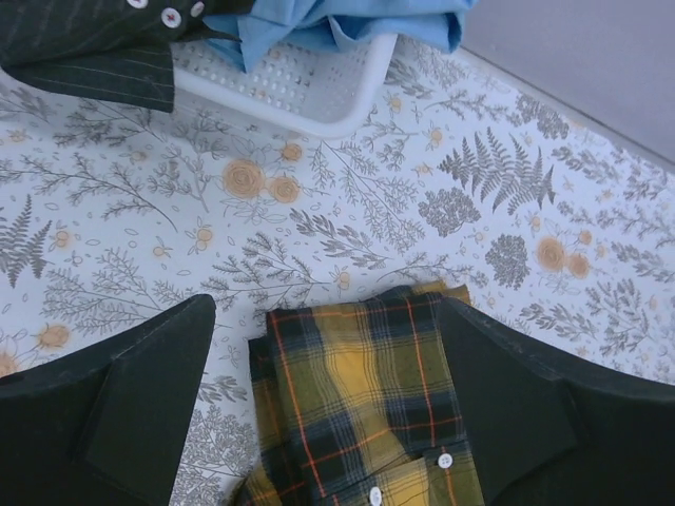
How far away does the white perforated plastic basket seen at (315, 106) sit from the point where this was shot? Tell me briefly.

Close to 402mm.

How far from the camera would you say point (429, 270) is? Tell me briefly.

That's 435mm.

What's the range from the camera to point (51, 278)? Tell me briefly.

Estimated at 342mm.

